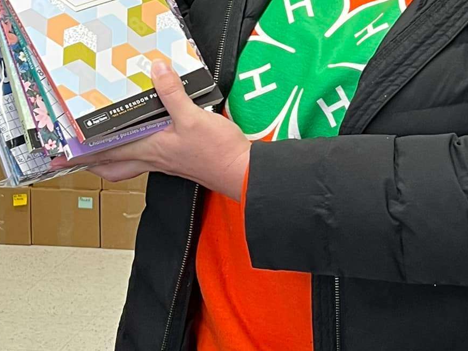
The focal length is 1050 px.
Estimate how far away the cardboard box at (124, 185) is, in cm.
406.2
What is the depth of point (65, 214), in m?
4.06
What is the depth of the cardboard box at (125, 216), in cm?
404.3
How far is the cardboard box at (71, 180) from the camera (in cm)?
402.3
